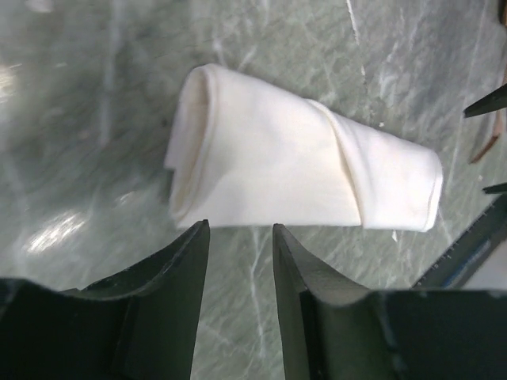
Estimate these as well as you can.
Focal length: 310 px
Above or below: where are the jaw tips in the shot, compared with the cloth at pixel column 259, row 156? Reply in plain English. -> The jaw tips appear below the cloth at pixel column 259, row 156 in the shot.
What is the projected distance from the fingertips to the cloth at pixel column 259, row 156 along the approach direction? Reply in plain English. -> It's 59 mm.
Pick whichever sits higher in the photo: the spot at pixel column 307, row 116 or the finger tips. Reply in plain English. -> The spot at pixel column 307, row 116 is higher in the photo.
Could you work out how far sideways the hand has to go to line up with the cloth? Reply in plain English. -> Around 9 mm right.
